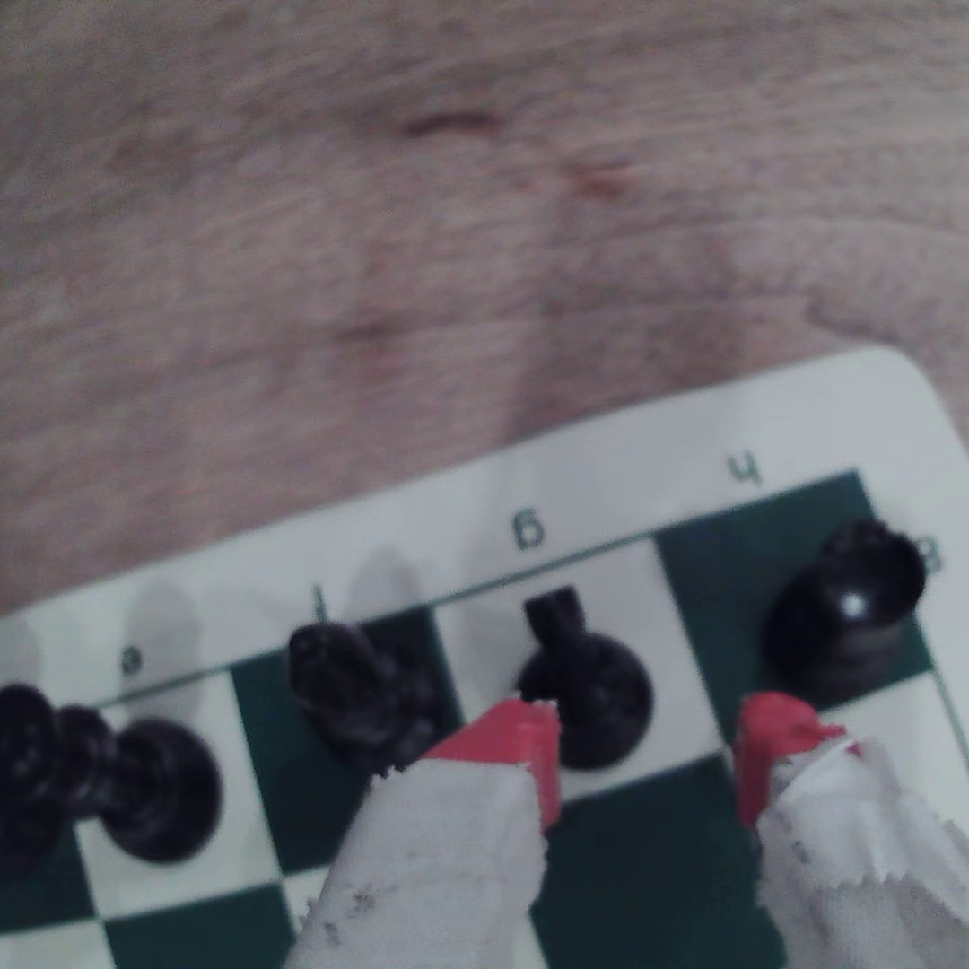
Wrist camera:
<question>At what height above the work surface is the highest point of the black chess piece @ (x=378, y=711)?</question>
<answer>It reaches 0.042m.</answer>
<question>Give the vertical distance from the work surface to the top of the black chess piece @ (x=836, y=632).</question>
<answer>It reaches 0.038m.</answer>
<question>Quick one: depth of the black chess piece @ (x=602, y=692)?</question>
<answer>0.155m.</answer>
